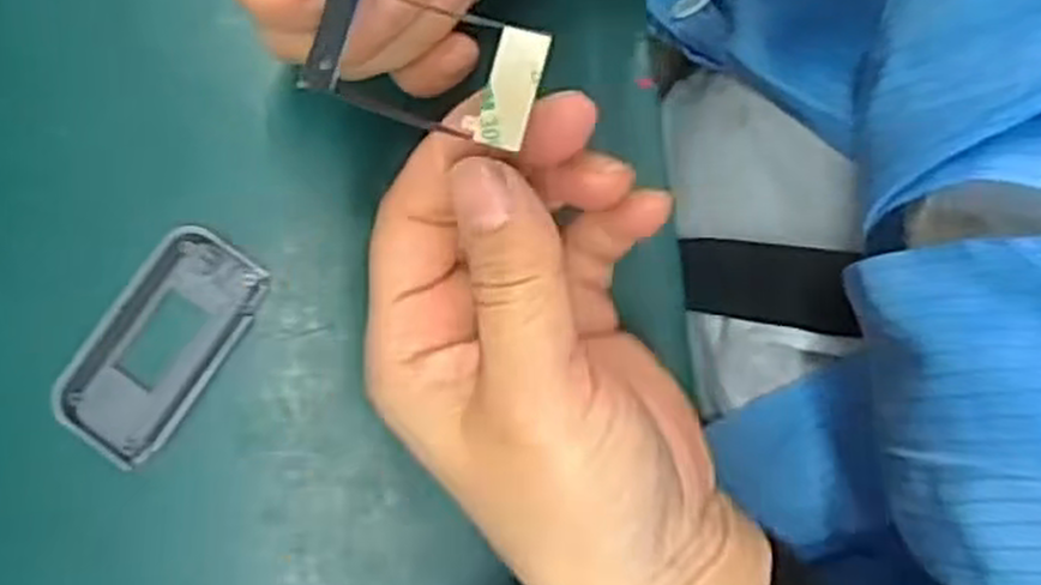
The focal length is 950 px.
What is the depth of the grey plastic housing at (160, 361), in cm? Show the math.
Opposite edges: (230, 243), (88, 443)
Physical size ≈ 8.0 cm
Size in pixels = √((230 − 88)² + (443 − 243)²) = 245 px
Distance = focal length × physical size ÷ size in pixels = 950 × 8.0 ÷ 245 = 31.0 cm
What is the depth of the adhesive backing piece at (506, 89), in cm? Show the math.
Opposite edges: (524, 29), (488, 147)
Physical size ≈ 2.7 cm
Size in pixels = √((524 − 488)² + (147 − 29)²) = 123 px
Distance = focal length × physical size ÷ size in pixels = 950 × 2.7 ÷ 123 = 20.9 cm
